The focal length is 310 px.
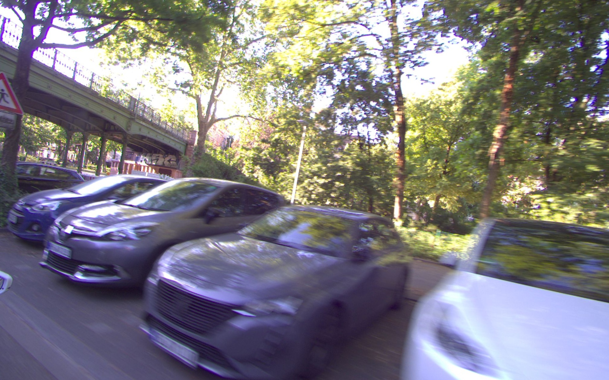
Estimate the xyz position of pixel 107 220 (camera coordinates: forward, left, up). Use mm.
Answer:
(3901, 2475, -267)

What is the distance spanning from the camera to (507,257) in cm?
354

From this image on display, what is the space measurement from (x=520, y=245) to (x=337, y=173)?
34.2ft

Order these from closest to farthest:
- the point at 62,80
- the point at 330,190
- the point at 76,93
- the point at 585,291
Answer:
1. the point at 585,291
2. the point at 330,190
3. the point at 62,80
4. the point at 76,93

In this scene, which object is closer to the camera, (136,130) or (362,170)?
(362,170)

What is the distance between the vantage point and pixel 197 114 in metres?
22.6

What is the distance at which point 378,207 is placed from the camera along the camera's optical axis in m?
16.7

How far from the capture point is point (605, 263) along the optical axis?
3.31 m

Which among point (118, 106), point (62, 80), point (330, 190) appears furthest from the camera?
point (118, 106)

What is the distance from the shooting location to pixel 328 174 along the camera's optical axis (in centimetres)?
1398

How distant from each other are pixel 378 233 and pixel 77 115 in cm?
2891

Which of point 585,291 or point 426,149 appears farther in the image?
point 426,149

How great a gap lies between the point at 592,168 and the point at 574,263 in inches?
283

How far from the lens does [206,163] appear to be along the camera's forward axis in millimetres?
21630

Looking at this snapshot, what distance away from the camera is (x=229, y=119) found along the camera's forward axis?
2532cm

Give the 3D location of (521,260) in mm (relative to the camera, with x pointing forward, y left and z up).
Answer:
(3555, -2455, -682)

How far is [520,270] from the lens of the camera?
347cm

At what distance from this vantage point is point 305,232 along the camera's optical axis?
4827mm

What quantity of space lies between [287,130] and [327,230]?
12903mm

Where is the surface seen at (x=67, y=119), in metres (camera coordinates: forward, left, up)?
(28.35, 21.56, 6.90)

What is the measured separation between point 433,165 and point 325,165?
16.1m

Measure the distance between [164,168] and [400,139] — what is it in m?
31.6

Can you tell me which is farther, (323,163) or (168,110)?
(168,110)
